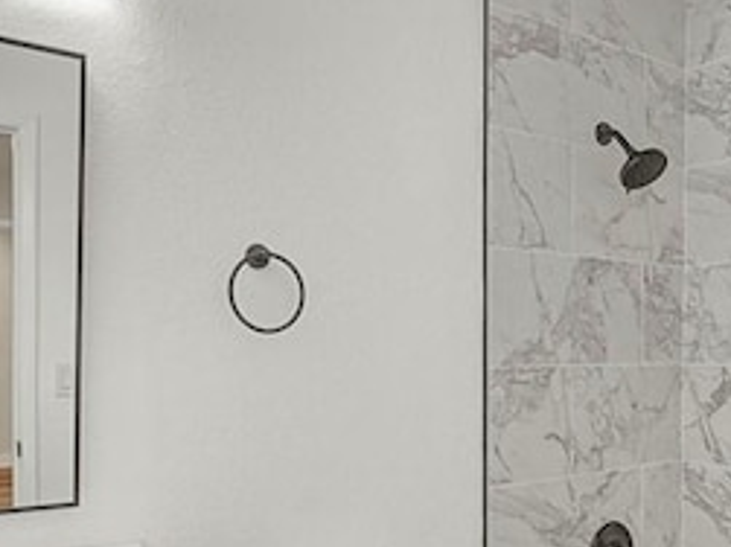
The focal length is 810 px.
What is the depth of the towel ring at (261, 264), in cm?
167.8
